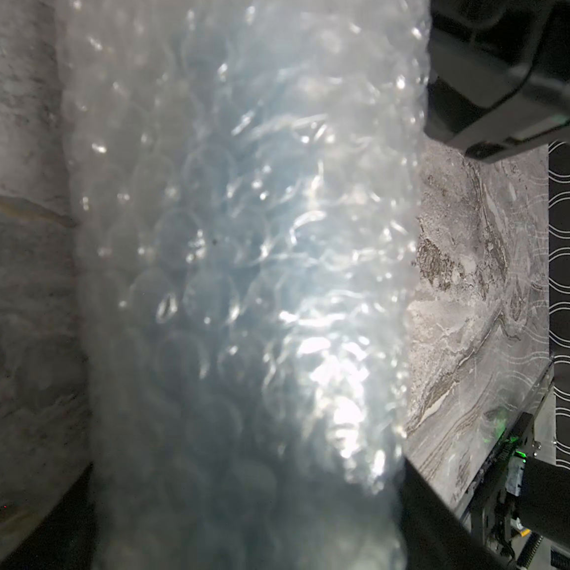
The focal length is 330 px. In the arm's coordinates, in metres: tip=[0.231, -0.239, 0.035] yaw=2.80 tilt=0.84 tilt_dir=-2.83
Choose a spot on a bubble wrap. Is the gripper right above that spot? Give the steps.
Bubble wrap: pixel (245, 99)
Spot straight below the gripper: (206, 416)
Error right in the image ≈ -0.027 m (as if seen from straight overhead; perspective puts the point's pixel right of the landing spot)
Error up in the image ≈ 0.075 m
Image right, in the arm's axes = (cos(yaw), sin(yaw)) = (cos(2.80), sin(2.80)) = (-0.942, 0.335)
Image up, in the arm's axes = (-sin(yaw), cos(yaw)) = (-0.335, -0.942)
Move = error right * image right + error up * image up = -0.027 * (-0.942, 0.335) + 0.075 * (-0.335, -0.942) = (0.000, -0.080) m
New position = tip + move = (0.231, -0.239) + (0.000, -0.080) = (0.231, -0.319) m
Distance to move = sqrt(0.000^2 + (-0.080)^2) = 0.080 m
Lined up (within 0.02 m)? 0.080 >= 0.02, so no
